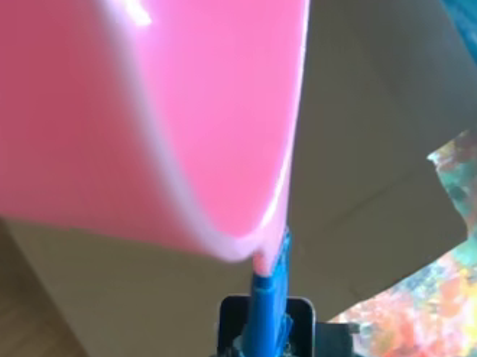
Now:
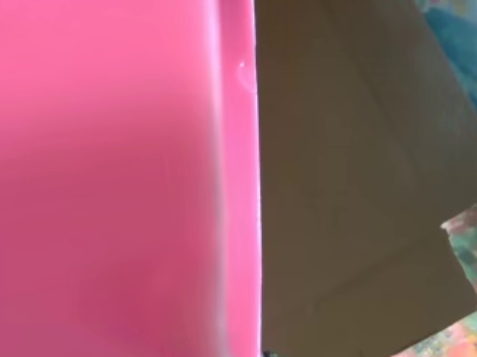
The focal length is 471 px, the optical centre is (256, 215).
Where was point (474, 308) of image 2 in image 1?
[463, 238]
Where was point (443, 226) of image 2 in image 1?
[430, 157]
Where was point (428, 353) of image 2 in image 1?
[422, 290]
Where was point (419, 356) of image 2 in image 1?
[413, 293]
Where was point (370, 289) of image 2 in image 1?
[359, 226]
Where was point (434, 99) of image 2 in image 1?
[416, 23]
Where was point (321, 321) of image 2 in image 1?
[312, 262]
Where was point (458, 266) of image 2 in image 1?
[447, 197]
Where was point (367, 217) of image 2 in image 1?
[353, 153]
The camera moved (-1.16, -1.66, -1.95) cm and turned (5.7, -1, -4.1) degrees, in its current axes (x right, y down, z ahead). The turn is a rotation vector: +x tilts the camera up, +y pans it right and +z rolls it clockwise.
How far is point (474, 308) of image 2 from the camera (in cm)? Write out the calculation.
In image 1: (463, 238)
Lens distortion: small
With the camera's turn undone = (463, 238) rotated by (-5.7, 1, 4.1) degrees = (471, 301)
Disparity in y = 301 − 308 = -7 px, too small to triangulate
Depth ≈ 82.6 cm
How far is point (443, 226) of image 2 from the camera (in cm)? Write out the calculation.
In image 1: (430, 157)
Lens distortion: small
With the camera's turn undone = (430, 157) rotated by (-5.7, 1, 4.1) degrees = (440, 217)
Disparity in y = 217 − 226 = -9 px, too small to triangulate
Depth ≈ 81.4 cm
